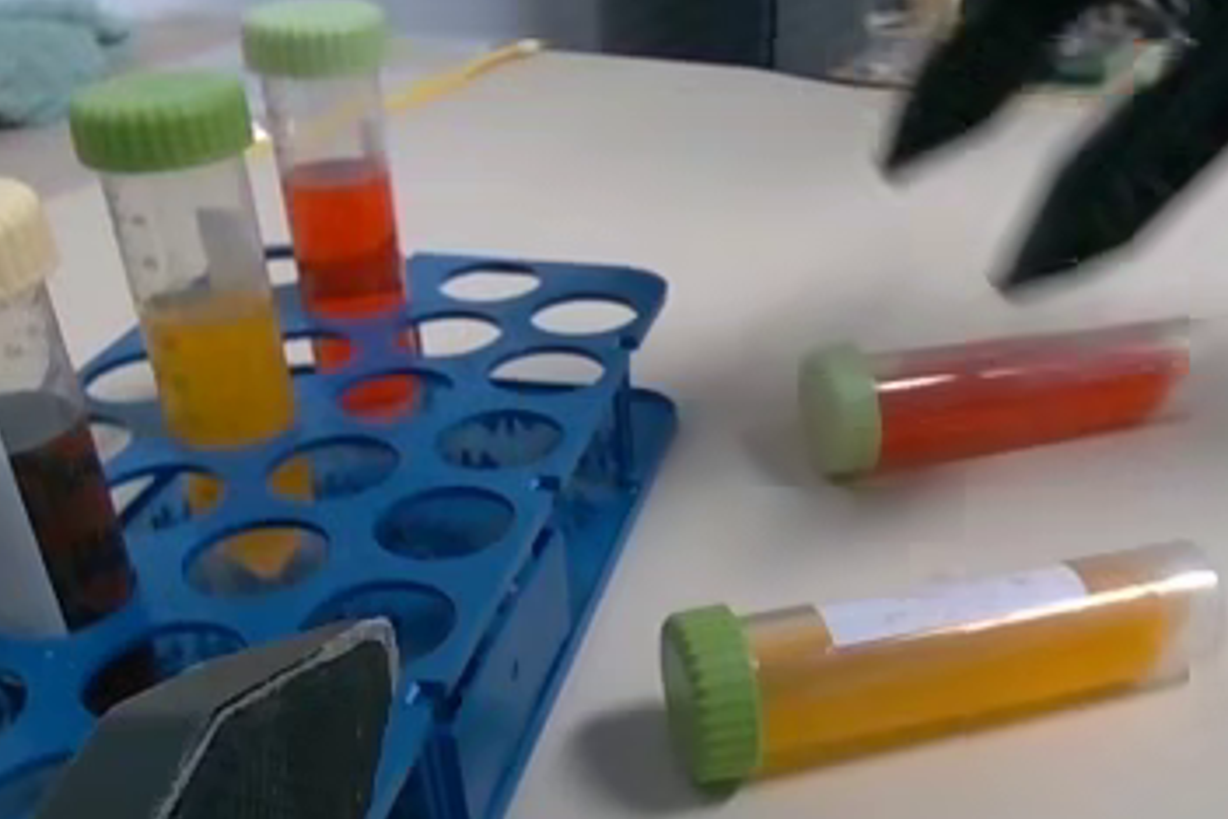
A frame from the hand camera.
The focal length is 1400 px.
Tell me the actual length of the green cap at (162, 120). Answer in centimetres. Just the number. 3.2
